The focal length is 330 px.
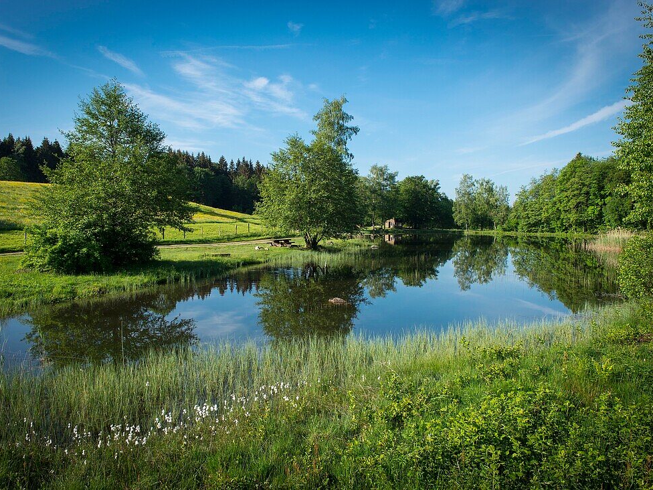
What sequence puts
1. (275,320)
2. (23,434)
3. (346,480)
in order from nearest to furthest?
1. (346,480)
2. (23,434)
3. (275,320)

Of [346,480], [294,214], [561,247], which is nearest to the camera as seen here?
[346,480]

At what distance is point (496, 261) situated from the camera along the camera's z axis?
38.5m

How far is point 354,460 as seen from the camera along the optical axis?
5.11m

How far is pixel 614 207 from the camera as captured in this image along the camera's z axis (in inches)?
2503

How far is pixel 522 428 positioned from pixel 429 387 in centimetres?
287

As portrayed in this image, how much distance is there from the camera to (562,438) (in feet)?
16.1

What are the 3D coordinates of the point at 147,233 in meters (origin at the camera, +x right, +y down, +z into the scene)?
(-13.45, -0.83, 24.38)

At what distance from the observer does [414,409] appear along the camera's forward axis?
624 cm

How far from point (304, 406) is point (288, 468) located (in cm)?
202

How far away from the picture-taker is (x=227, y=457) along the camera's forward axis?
536 centimetres

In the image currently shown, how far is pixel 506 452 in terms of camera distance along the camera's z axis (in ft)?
15.2

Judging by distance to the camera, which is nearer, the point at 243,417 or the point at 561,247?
the point at 243,417

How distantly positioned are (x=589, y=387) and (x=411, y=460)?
4705 millimetres

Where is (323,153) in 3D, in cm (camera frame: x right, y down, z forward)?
(-44, -1124, 4076)

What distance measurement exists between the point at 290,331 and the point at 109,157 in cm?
2371

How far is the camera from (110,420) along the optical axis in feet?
22.0

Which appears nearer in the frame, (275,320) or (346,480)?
(346,480)

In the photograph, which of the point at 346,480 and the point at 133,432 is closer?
the point at 346,480

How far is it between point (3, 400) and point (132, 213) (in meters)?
19.1

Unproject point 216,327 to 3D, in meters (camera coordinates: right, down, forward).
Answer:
(-4.80, 3.59, 14.23)

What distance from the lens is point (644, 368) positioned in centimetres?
741

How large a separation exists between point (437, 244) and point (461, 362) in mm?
54597
